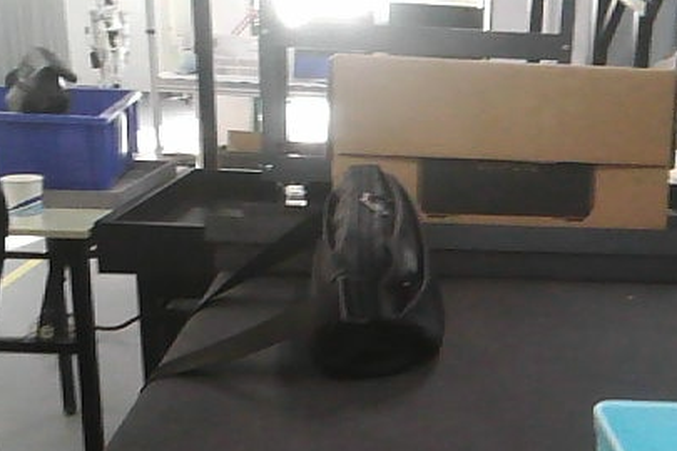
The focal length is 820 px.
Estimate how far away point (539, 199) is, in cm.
104.9
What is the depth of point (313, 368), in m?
0.823
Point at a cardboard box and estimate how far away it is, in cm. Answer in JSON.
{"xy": [514, 121], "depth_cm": 105.9}
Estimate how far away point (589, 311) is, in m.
0.940
